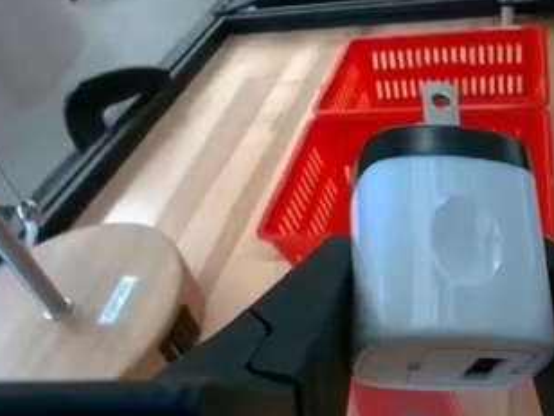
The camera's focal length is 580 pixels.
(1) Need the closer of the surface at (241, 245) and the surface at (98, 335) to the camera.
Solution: The surface at (98, 335)
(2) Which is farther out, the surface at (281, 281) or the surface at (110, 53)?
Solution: The surface at (110, 53)
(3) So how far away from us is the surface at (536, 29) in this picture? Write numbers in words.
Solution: Three hundred ninety-six millimetres
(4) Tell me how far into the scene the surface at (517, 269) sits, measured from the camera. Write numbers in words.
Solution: Eighty-three millimetres
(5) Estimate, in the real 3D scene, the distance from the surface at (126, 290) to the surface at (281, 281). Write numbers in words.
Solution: Two hundred eighty-two millimetres
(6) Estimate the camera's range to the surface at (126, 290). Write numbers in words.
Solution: Three hundred fifty-three millimetres
